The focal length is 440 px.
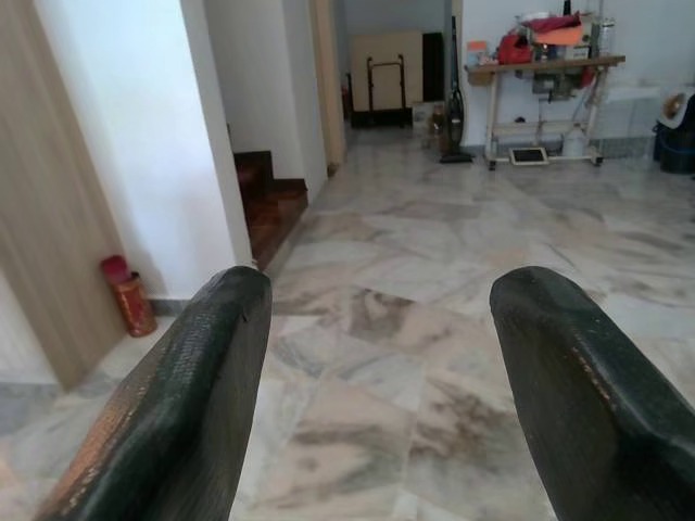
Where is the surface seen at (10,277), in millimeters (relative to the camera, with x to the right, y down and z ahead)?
(-851, 39, 1086)

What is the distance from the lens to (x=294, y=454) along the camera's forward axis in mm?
1027

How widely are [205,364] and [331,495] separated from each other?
0.994 m

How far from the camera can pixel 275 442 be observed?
3.490 feet

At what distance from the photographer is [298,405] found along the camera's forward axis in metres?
1.158

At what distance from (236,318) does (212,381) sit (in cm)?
1.5

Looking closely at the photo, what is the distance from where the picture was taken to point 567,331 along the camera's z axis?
0.071 meters

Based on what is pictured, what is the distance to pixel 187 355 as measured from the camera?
64 millimetres

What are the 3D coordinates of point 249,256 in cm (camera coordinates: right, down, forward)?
(-36.0, -1.7, 154.7)

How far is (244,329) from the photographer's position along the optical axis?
0.255ft

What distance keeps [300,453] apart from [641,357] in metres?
1.070

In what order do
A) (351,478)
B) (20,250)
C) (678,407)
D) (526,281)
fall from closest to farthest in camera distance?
(678,407) < (526,281) < (351,478) < (20,250)

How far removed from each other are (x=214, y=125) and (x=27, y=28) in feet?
1.640

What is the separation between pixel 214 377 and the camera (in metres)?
0.063

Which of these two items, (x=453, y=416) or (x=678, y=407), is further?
(x=453, y=416)

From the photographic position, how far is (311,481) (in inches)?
37.92

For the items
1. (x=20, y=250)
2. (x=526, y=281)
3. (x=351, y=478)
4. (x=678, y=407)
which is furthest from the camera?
(x=20, y=250)

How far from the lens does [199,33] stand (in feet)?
4.018

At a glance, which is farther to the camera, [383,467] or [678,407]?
[383,467]

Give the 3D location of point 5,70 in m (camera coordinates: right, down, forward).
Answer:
(-0.840, -0.468, 1.061)

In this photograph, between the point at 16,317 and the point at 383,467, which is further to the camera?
the point at 16,317

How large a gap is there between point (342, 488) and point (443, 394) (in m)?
0.354
